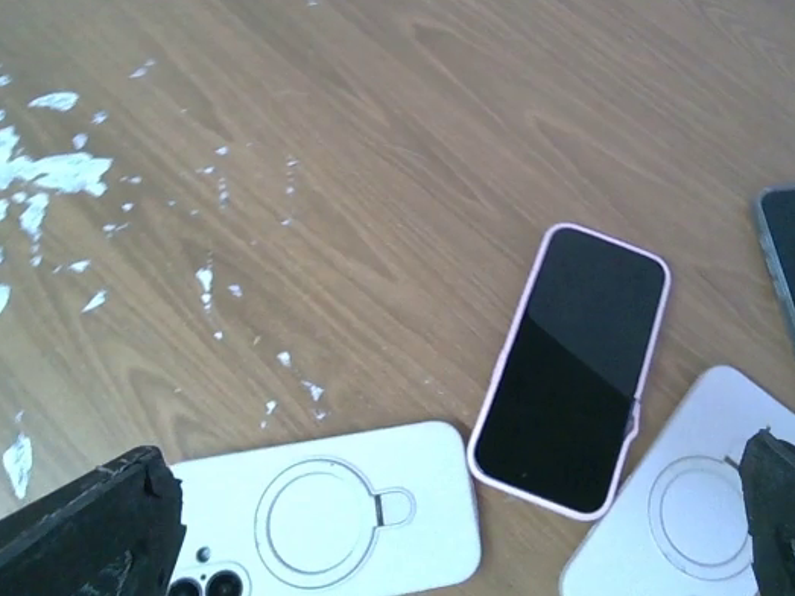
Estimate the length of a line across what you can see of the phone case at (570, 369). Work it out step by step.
Real size ≈ 7.5 cm
Endpoints: (503, 345), (641, 395)
Size in the image = sqrt((641 - 503)^2 + (395 - 345)^2) = 147 px
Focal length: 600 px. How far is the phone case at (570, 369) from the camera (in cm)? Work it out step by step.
Depth = focal length * real size / size in the image = 600 * 7.5 / 147 = 30.6 cm
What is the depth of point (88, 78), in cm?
37.8
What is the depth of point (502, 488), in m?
0.289
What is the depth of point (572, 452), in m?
0.296
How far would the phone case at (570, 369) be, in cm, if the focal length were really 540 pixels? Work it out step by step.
Depth = focal length * real size / size in the image = 540 * 7.5 / 147 = 27.6 cm
